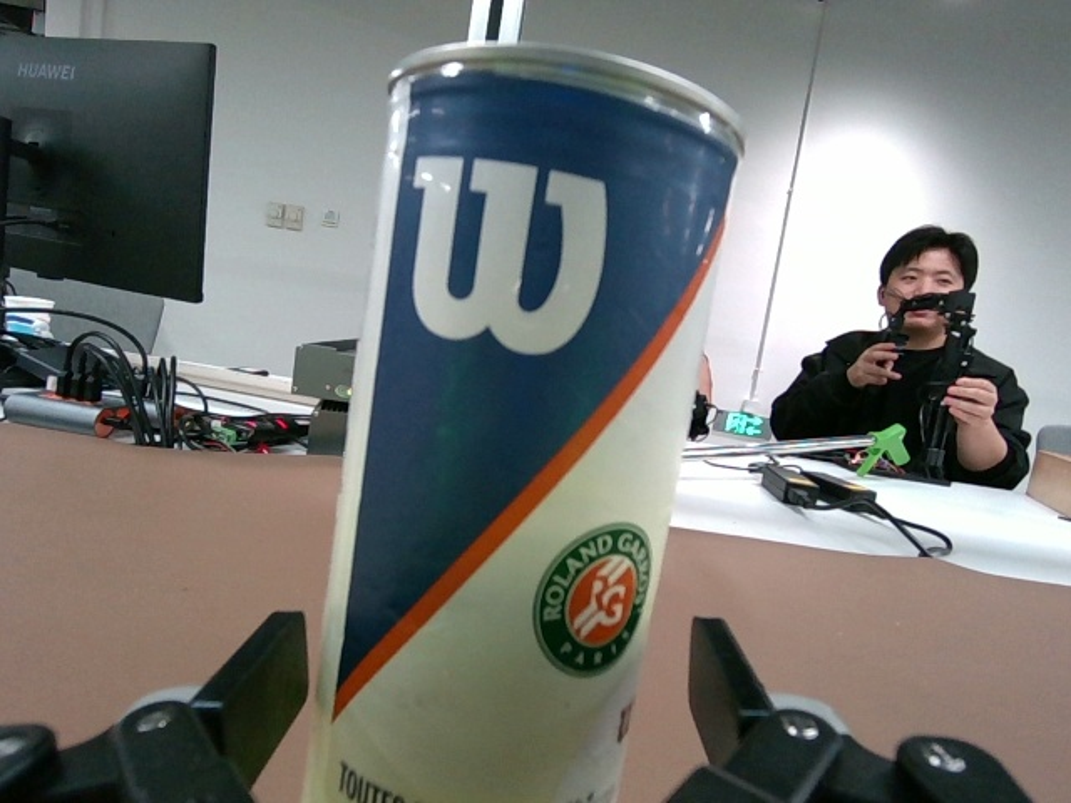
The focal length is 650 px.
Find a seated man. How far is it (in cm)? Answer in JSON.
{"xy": [864, 385], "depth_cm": 132.8}
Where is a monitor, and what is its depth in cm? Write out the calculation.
Position in the image: (109, 116)
Opposite edges: (94, 283), (108, 40)
Size in pixels = √((108 - 94)² + (283 - 40)²) = 243 px
True size ≈ 30.3 cm
Depth = focal length · true size / size in pixels = 650 · 30.3 / 243 = 81.0 cm
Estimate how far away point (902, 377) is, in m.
1.311
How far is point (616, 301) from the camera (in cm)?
10.9
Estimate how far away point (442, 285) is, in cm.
10.9
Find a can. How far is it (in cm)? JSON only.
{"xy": [559, 176], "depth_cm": 10.3}
